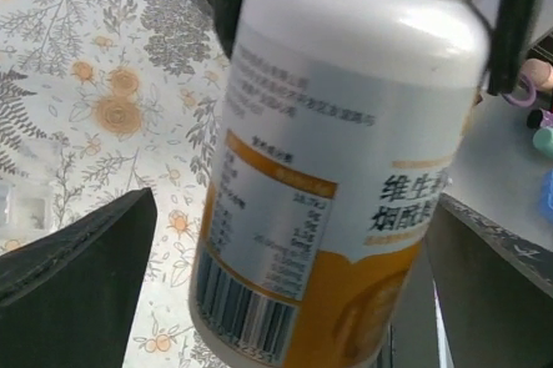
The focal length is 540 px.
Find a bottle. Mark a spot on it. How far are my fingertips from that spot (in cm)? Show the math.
Where the fingertips would meet: pixel (286, 204), depth ≈ 14.9 cm
Bottle: pixel (338, 156), depth ≈ 9.2 cm
Forward = object depth - fingertip depth = 9.2 - 14.9 = -5.7 cm
Right of the fingertips ≈ 1.0 cm
Down from the fingertips ≈ -1.5 cm
Distance = √(forward² + right² + down²) = √((-5.7)² + 1.0² + (-1.5)²) = 6.0 cm
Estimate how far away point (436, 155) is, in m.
0.096
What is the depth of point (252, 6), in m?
0.093
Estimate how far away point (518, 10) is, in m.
0.093
